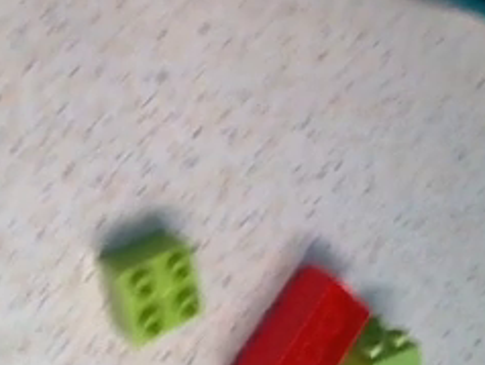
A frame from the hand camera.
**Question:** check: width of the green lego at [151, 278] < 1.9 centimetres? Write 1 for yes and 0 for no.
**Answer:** 0

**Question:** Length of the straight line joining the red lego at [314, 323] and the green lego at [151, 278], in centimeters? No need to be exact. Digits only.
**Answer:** 9

